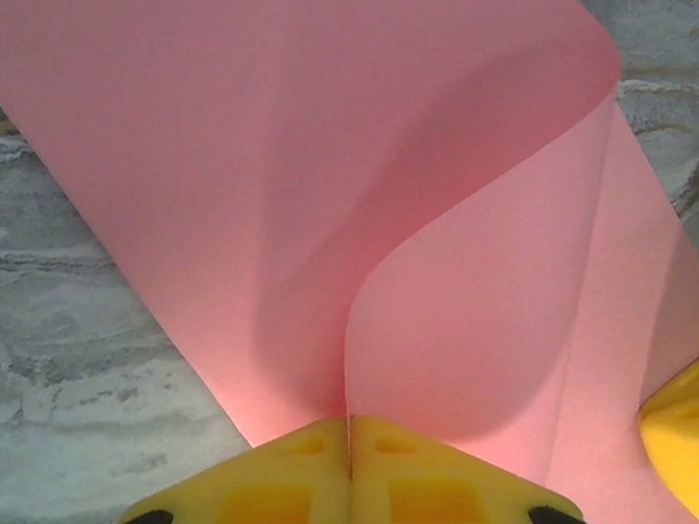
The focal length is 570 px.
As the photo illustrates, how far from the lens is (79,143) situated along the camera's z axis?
3.50 inches

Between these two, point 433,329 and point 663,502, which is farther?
point 663,502

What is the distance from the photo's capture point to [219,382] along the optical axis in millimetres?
98

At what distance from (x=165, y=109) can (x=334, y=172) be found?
0.03m

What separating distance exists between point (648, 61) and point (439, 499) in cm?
10.0

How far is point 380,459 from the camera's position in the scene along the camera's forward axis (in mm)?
77

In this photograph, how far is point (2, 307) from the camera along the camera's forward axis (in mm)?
88

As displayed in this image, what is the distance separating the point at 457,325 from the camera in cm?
10.7

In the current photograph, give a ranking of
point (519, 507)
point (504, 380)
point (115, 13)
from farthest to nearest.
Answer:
1. point (504, 380)
2. point (115, 13)
3. point (519, 507)

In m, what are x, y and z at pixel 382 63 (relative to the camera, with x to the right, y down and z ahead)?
(0.006, -0.036, 0.101)

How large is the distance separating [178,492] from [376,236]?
5.4 cm

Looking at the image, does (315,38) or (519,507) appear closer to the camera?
(519,507)

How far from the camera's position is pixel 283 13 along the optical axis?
96mm

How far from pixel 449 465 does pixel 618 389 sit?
0.06 meters

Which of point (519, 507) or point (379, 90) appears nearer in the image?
point (519, 507)

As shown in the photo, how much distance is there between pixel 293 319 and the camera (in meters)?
0.10

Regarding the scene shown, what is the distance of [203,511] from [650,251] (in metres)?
0.10

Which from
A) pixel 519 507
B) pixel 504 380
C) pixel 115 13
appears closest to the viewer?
pixel 519 507

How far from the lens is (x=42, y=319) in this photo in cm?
9.0

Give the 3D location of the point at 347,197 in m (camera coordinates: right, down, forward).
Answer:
(0.000, -0.012, 0.102)

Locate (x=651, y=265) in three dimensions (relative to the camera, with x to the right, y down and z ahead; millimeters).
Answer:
(64, 1, 122)

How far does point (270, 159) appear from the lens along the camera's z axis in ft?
0.32

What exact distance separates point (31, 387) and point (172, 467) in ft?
0.09
